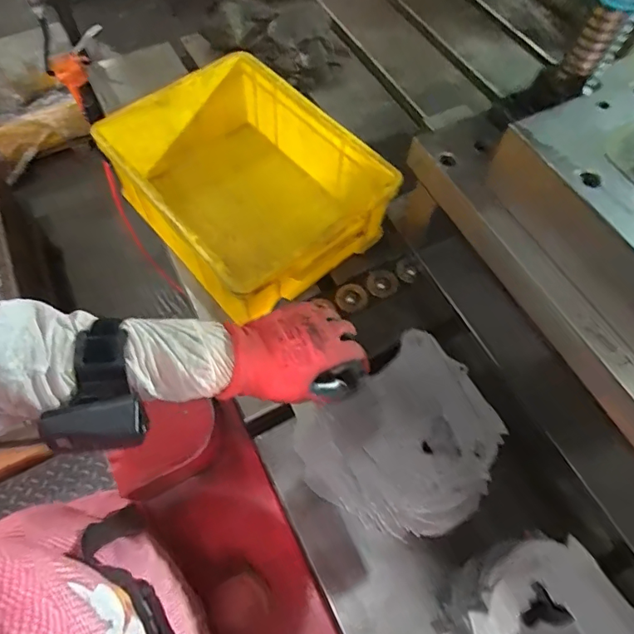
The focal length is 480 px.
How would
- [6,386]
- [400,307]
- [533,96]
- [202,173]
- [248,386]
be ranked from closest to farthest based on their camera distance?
[6,386], [248,386], [533,96], [400,307], [202,173]

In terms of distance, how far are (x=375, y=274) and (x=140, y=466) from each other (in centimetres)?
39.2

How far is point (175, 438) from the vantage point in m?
0.51

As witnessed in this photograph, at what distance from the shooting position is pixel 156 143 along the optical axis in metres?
0.72

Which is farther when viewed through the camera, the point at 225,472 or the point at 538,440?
the point at 538,440

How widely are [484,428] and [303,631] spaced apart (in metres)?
0.30

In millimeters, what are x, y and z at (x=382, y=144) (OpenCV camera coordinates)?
(109, -289, 787)

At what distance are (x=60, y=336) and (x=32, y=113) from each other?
2.38 m

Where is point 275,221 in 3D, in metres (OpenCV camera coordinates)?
(-0.066, -0.151, 0.744)

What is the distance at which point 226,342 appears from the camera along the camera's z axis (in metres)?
0.38

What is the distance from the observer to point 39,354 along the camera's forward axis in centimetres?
32.7

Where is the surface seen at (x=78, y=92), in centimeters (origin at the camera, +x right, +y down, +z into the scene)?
(-51.2, -48.2, 98.1)

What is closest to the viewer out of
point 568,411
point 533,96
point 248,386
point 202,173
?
point 248,386

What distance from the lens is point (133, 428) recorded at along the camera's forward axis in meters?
0.34

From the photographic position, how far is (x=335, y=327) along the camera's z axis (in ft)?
1.36

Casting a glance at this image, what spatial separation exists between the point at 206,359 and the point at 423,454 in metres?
0.22

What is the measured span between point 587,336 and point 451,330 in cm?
21.9

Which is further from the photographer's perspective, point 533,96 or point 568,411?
point 568,411

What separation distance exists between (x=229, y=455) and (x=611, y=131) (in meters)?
0.52

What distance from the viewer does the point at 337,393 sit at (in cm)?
44.3

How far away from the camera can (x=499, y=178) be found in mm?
487

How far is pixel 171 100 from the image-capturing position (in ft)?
2.19
